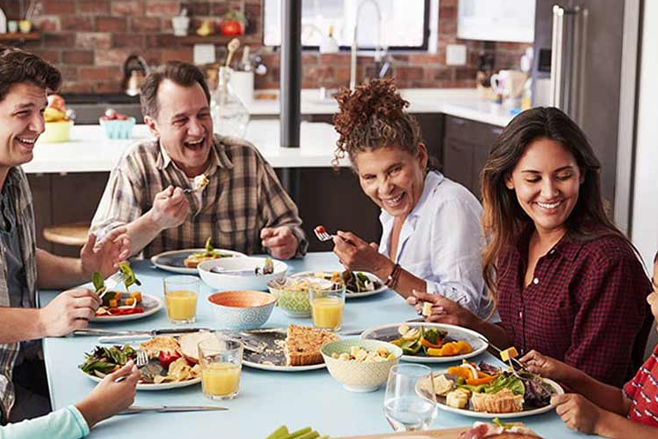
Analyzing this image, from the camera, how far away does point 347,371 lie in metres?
2.05

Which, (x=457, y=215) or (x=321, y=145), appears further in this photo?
(x=321, y=145)

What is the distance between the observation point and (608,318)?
2.36m

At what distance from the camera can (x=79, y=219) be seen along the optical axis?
4.77 m

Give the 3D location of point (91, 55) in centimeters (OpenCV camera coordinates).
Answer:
(-154, -106, 700)

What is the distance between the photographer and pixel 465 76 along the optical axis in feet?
25.3

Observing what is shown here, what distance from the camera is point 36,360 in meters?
2.87

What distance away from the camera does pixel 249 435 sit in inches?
72.6

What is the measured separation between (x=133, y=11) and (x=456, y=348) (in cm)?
525

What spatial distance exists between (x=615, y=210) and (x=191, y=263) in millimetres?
2719

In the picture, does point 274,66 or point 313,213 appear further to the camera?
point 274,66

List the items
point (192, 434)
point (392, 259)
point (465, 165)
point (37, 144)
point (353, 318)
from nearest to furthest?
1. point (192, 434)
2. point (353, 318)
3. point (392, 259)
4. point (37, 144)
5. point (465, 165)

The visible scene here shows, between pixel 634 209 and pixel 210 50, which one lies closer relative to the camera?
pixel 634 209

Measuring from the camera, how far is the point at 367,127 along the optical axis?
9.34ft

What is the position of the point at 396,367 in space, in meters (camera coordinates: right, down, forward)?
(0.11, 0.24, 1.77)

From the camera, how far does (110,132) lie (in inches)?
195

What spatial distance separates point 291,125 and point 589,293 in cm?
245

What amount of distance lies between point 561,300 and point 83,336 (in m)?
1.07

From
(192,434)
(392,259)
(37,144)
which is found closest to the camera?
(192,434)

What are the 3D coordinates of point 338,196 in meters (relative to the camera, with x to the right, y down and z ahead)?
(0.04, -0.10, 4.86)

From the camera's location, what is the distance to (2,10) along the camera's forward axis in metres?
6.79

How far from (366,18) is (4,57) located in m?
5.14

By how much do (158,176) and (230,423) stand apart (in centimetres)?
151
